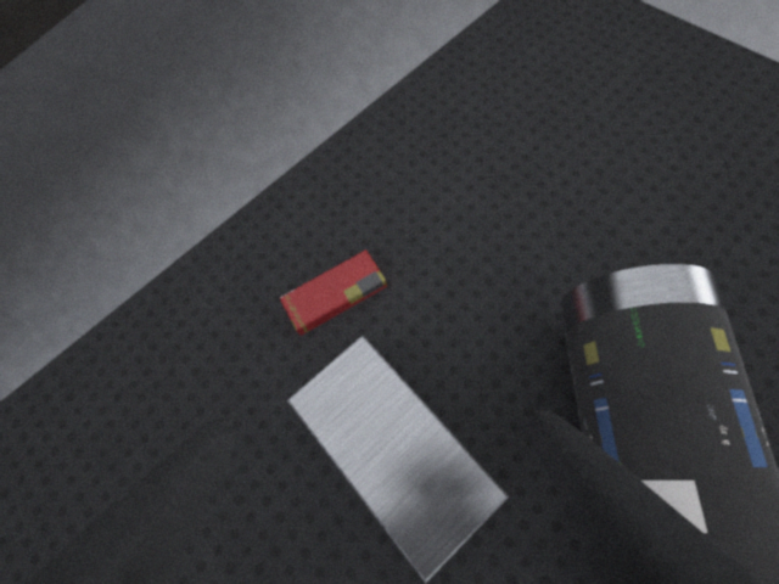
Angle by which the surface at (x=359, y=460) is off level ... 0°
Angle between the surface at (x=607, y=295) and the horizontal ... 41°
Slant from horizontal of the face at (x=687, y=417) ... 12°
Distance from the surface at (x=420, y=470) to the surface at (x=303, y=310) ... 10 cm
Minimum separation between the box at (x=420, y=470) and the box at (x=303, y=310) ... 3 cm
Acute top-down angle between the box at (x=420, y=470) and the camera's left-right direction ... 49°
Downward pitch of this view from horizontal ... 66°
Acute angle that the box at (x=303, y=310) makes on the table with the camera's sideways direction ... 30°
